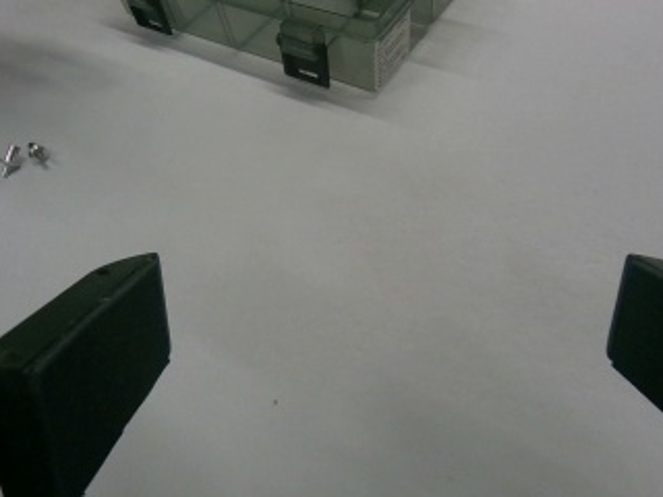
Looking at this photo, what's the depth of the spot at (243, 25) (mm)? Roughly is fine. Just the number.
244
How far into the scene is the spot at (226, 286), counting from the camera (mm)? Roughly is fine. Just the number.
189
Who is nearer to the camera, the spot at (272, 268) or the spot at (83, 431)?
spot at (83, 431)
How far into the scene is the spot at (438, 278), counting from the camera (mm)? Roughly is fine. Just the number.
179
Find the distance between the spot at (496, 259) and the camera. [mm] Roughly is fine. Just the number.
180
